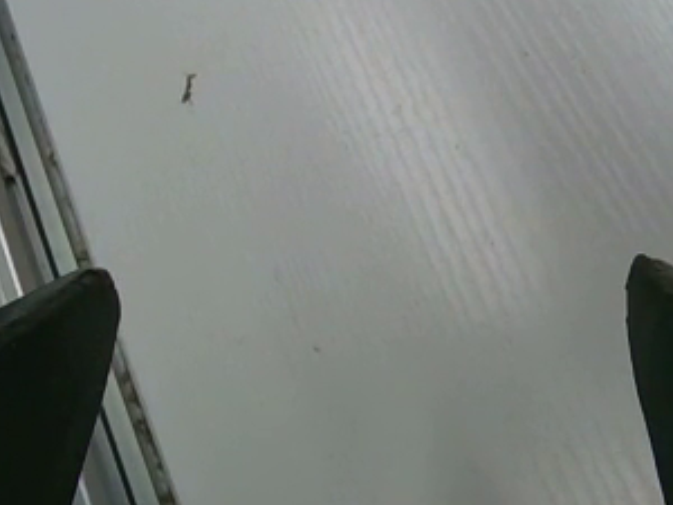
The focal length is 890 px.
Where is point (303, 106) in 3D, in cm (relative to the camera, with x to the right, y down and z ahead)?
(-1.2, -5.3, 32.0)

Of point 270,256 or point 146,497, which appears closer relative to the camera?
point 270,256

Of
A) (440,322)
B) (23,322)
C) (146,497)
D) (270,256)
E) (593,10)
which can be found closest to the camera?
(23,322)

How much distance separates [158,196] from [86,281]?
21.5cm

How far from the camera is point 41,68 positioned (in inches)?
15.37

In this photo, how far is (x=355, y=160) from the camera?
308 mm

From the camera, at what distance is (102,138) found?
0.370 m

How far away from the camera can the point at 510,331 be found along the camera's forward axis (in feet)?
0.910

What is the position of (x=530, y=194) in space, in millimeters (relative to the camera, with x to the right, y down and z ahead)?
(61, -18, 276)

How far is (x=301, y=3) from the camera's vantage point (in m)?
0.323

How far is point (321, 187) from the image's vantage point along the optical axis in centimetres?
31.4

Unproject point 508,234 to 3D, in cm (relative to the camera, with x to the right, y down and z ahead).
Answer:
(5.4, -0.6, 27.9)

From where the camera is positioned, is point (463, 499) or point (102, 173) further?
point (102, 173)

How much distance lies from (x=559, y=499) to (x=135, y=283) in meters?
0.181

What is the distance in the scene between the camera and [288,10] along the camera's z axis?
1.069 ft

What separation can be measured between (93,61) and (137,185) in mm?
60

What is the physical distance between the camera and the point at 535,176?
0.903 ft

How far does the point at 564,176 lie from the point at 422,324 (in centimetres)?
6.7

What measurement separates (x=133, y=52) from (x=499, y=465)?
0.217 m

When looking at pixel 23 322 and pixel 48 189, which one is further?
pixel 48 189

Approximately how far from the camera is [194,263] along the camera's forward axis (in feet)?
1.121

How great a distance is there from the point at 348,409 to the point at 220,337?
2.31 inches

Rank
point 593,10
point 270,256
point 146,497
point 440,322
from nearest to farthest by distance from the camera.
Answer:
1. point 593,10
2. point 440,322
3. point 270,256
4. point 146,497
